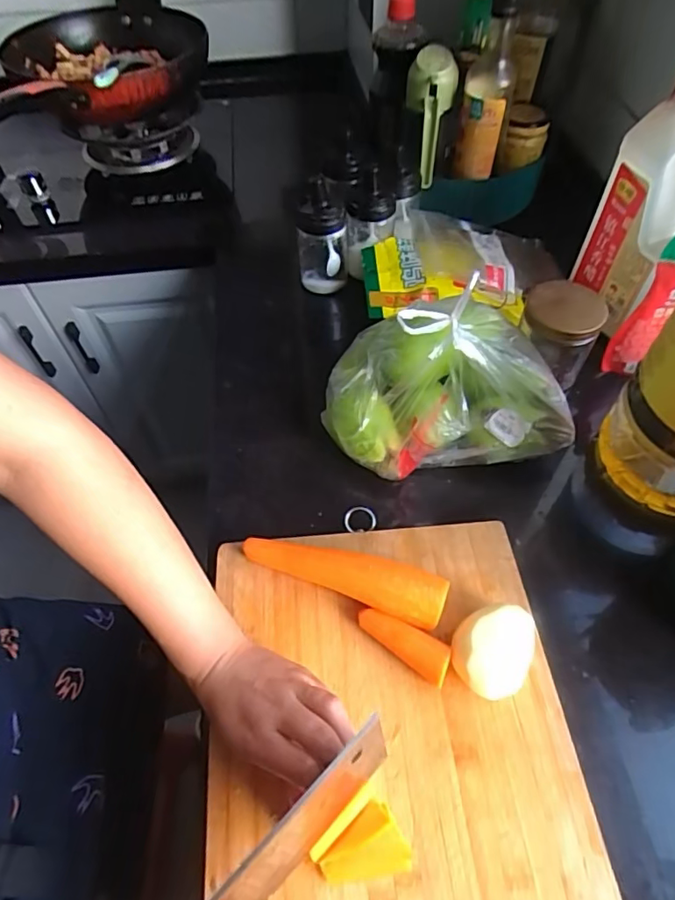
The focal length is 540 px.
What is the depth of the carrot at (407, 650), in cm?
44.0
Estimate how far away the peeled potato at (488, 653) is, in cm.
42.7
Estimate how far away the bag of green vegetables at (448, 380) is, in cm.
52.4
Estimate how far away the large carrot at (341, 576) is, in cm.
46.4
